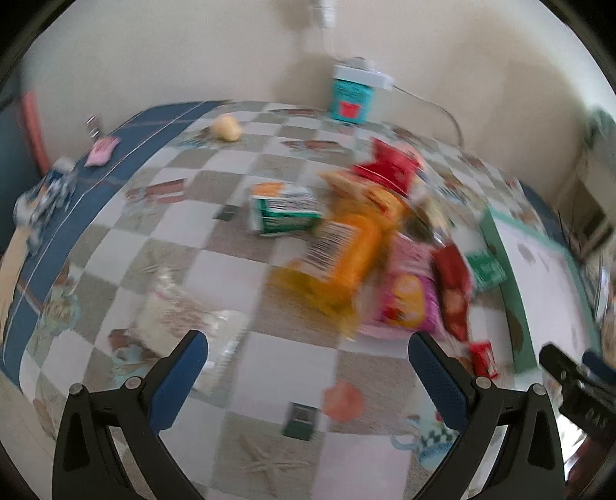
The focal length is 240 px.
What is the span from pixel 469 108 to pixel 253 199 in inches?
22.30

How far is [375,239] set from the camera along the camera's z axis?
180 mm

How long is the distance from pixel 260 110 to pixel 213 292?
16.98 inches

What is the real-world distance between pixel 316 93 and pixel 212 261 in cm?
47.2

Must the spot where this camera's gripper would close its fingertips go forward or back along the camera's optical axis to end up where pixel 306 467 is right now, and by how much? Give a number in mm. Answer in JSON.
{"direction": "back", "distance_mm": 21}

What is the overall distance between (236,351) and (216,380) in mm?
26

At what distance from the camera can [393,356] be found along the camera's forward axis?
0.535 ft

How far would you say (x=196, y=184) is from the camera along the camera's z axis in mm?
256

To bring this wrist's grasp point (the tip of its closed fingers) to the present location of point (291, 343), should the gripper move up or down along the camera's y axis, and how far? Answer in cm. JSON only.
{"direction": "down", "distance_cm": 2.2}

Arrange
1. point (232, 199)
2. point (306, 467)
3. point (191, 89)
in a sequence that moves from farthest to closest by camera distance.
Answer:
point (191, 89) > point (232, 199) > point (306, 467)

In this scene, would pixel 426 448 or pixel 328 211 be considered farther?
pixel 328 211

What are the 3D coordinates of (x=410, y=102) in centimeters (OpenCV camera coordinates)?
(23.9, -37.3, 41.2)

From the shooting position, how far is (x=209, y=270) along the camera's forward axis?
0.190m

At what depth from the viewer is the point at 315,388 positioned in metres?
0.145

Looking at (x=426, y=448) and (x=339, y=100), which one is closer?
(x=426, y=448)

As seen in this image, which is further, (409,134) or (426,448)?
(409,134)

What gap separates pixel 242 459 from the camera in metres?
0.109

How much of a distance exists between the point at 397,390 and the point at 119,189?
0.396 m

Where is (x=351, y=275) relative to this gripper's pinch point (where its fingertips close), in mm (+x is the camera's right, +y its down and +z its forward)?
(31, -27, 29)

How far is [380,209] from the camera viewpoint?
0.218 metres

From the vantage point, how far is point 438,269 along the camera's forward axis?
159 millimetres

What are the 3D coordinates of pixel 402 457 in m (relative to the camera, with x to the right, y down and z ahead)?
(0.067, 0.136, 0.115)

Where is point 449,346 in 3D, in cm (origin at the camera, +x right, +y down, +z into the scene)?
(12.4, 7.2, 17.1)

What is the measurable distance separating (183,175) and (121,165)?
6.06 inches

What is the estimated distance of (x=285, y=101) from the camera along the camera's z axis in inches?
18.32

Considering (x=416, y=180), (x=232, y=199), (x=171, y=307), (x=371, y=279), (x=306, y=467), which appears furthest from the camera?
(x=416, y=180)

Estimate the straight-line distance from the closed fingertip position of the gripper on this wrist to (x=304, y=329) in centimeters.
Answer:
4.2
